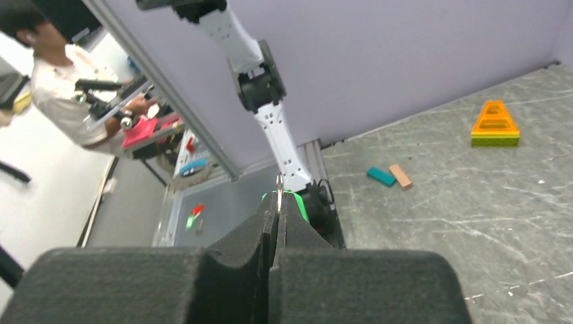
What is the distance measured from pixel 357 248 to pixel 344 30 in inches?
20.67

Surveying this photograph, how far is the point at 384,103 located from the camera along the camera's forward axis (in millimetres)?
878

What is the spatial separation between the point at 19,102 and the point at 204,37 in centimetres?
255.9

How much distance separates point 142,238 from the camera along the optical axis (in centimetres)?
213.7

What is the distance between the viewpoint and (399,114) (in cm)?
91.0

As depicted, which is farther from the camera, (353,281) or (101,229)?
(101,229)

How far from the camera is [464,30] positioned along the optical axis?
750mm

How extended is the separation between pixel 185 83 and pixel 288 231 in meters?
0.744

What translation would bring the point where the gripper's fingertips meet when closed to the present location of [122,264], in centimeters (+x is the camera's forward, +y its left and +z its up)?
(-11.7, 1.3, 0.7)

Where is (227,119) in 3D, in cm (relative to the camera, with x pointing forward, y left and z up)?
(83.9, 18.4, 11.9)

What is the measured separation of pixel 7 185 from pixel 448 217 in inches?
106.81

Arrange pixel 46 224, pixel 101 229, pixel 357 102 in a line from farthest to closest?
pixel 101 229 → pixel 46 224 → pixel 357 102

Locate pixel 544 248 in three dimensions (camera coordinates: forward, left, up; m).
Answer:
(0.531, -0.463, -0.161)

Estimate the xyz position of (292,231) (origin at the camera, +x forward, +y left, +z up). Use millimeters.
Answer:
(92, 0, -22)

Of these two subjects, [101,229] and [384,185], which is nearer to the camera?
[384,185]

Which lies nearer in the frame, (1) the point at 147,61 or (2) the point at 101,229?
(1) the point at 147,61

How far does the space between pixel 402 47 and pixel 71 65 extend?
1412mm

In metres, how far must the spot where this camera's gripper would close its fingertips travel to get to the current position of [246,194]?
0.780

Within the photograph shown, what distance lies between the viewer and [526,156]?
660 mm

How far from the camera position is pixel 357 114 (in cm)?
89.6

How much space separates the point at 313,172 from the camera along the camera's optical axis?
86.6 centimetres

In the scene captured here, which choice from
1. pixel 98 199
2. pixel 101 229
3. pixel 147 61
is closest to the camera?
pixel 147 61

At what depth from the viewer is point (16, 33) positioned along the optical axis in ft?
3.808

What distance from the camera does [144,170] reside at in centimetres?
277.9

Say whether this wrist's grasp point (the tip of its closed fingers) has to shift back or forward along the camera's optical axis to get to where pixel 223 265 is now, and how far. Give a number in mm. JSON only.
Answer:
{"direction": "back", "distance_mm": 108}

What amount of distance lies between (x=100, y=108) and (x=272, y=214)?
3.277 ft

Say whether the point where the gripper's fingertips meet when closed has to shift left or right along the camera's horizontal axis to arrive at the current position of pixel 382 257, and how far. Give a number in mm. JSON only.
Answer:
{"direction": "right", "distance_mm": 16}
